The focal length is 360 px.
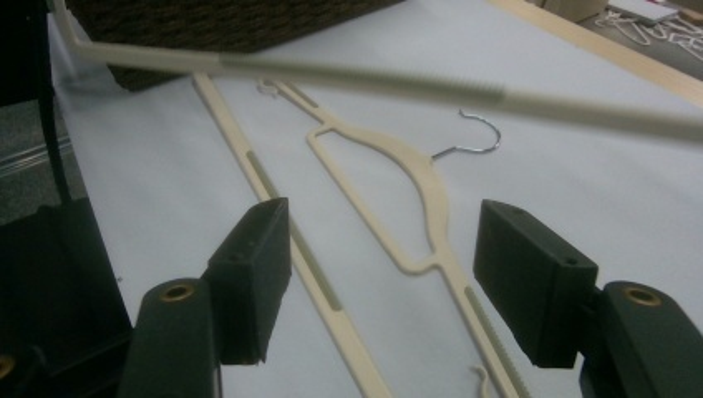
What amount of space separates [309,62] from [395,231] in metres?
0.22

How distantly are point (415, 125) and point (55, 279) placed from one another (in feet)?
1.14

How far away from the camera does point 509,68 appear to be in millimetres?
380

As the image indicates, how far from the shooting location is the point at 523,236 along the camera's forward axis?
0.266ft

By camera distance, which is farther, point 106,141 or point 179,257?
point 106,141

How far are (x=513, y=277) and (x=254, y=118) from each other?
286 millimetres

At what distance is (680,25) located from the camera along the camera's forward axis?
1808 mm

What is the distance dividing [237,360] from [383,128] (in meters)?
0.27

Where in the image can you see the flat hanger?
[415, 176]

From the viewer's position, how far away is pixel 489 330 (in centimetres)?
21.0

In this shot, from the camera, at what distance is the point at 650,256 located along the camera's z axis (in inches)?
9.56

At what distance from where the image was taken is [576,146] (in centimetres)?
30.9

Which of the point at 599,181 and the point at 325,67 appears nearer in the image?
the point at 599,181

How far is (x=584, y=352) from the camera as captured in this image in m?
0.07

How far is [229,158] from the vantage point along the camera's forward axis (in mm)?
296

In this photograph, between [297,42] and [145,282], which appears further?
[297,42]

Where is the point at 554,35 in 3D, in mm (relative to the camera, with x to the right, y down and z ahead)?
(242, -194, 425)

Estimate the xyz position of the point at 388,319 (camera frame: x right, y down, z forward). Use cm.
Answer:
(2.3, 7.2, 21.5)
